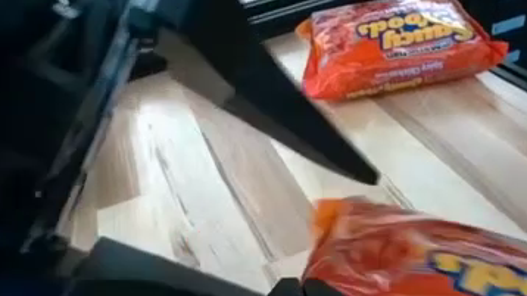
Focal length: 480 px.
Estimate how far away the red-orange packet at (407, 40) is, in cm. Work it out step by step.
Real span ≈ 13.5 cm
Edge pixels: (308, 60), (480, 26)
Apparent span = √((480 − 308)² + (60 − 26)²) = 175 px
Distance = focal length × real span / apparent span = 480 × 13.5 / 175 = 37.0 cm
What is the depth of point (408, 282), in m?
0.13
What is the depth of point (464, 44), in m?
0.35
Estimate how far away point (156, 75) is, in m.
0.49
